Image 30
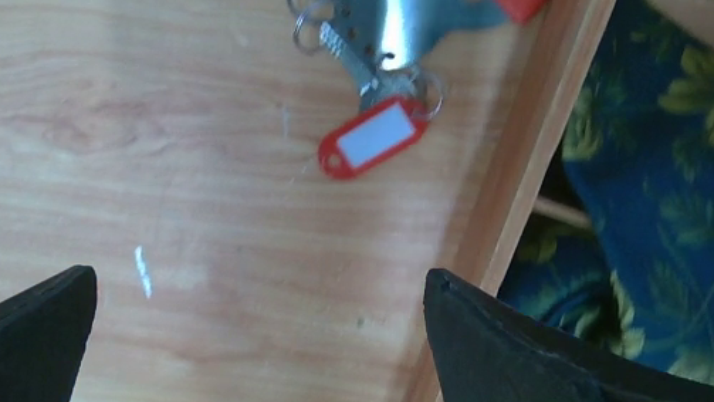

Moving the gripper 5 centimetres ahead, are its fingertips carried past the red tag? no
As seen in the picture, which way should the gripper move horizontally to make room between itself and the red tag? left
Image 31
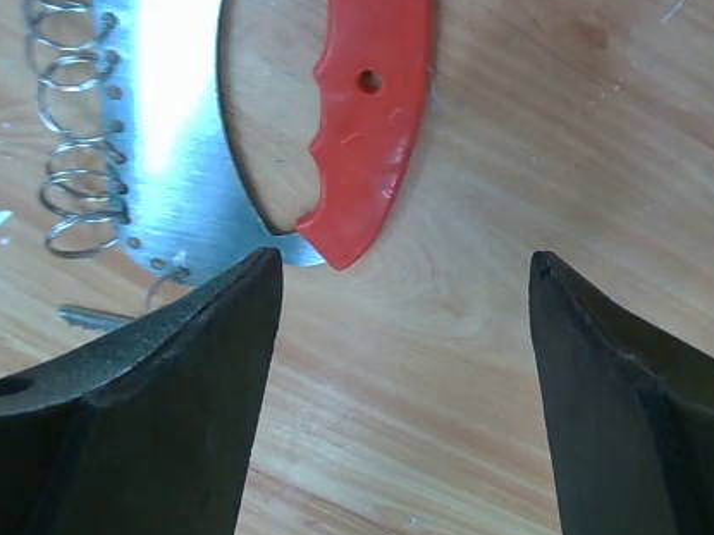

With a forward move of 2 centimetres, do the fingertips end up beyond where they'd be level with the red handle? no
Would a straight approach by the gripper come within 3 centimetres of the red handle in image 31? yes
